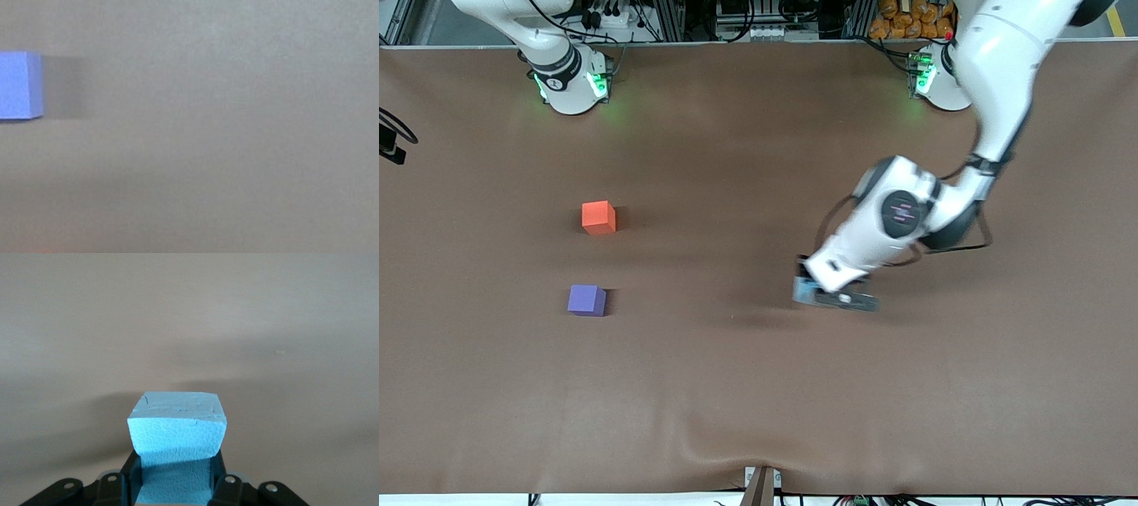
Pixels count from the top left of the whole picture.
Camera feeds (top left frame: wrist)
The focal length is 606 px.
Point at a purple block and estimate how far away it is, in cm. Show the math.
Position in the image: (0, 85)
Opposite edges: (3, 52), (3, 121)
Span in the image = 121 - 52 = 69 px
Physical span ≈ 6.2 cm
Distance from the camera = focal length · physical span / span in the image = 606 · 6.2 / 69 = 54.5 cm
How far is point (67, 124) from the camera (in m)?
0.620
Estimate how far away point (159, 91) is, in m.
0.610
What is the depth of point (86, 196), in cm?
63.7
